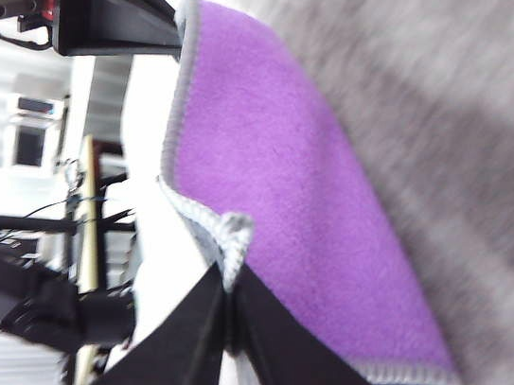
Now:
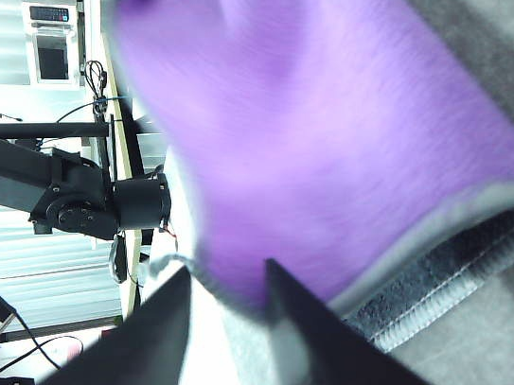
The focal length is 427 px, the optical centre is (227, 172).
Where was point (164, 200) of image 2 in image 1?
[129, 320]
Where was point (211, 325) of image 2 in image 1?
out of view
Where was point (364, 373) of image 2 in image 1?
on the gripper
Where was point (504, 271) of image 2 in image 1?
out of view
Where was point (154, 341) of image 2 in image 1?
on the gripper
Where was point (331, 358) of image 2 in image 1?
on the gripper
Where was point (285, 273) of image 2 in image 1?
on the gripper
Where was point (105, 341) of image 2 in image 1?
on the gripper
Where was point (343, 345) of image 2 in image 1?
on the gripper
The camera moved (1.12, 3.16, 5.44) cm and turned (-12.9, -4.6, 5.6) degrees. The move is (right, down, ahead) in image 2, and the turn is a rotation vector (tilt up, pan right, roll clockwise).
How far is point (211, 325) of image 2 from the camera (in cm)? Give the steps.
Match in image 1: out of view, so can't triangulate
Depth ≈ 36.3 cm
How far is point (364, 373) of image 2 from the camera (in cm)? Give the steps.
Match in image 1: it moves with the camera, so can't triangulate
Depth ≈ 7.1 cm
